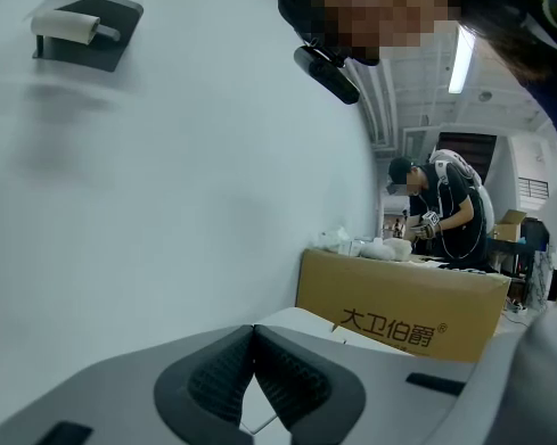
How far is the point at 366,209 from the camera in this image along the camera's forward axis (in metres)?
2.368

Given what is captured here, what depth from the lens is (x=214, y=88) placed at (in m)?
0.398

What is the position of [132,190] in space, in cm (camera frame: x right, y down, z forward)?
(-26.9, -6.8, 25.6)

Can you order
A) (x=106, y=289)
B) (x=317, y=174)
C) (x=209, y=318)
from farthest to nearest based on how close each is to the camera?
(x=317, y=174) → (x=209, y=318) → (x=106, y=289)

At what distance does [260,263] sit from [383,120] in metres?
3.409

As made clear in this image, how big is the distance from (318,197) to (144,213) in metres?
0.819

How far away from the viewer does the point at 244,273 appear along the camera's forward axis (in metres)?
0.497

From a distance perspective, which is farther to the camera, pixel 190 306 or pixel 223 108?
pixel 223 108

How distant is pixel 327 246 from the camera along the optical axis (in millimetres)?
812

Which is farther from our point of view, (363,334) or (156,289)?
(363,334)

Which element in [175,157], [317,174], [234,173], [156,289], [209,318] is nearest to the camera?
[156,289]

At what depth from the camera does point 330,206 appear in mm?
1103

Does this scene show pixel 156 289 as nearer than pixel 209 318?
Yes

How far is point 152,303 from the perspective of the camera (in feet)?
0.898

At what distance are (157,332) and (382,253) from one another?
0.761 m

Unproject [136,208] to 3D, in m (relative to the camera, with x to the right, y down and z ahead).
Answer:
(-0.266, -0.033, 0.262)

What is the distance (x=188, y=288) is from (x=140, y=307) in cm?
11.6

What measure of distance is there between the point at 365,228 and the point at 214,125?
2400 mm

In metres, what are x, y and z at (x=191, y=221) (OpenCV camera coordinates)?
(-0.196, -0.006, 0.361)

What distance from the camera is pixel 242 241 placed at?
489 mm

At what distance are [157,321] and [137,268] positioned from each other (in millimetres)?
131

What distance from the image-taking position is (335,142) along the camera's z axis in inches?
47.54

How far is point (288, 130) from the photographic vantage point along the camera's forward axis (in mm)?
693
